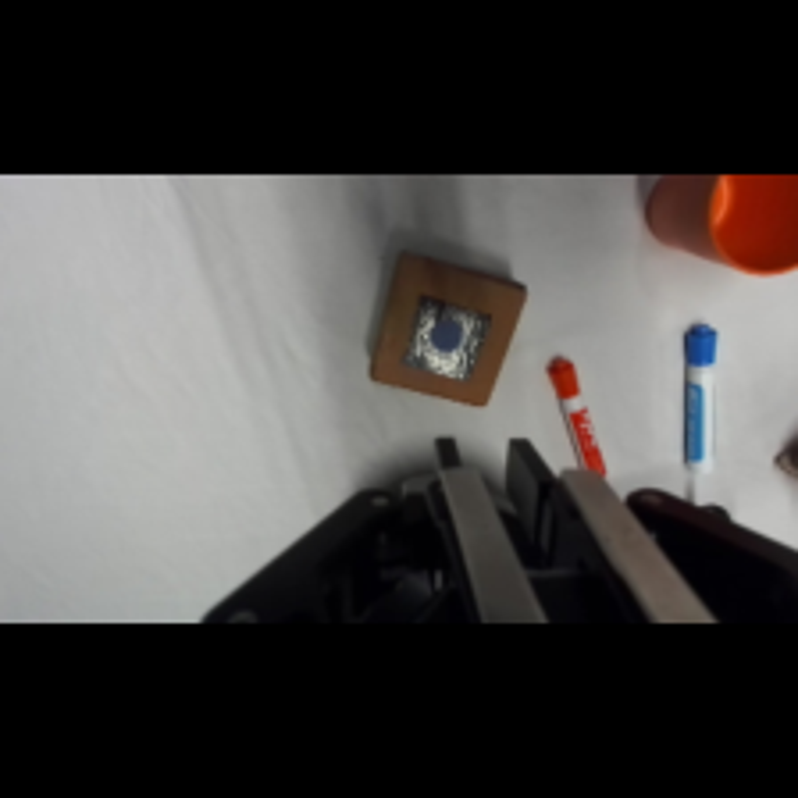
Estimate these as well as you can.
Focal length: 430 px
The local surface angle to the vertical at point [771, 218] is 16 deg.
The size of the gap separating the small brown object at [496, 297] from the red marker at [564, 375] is 5 cm.
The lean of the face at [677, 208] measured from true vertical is 9 deg.
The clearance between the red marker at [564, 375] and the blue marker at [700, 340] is 7 cm.
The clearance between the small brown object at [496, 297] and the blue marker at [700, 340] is 14 cm.
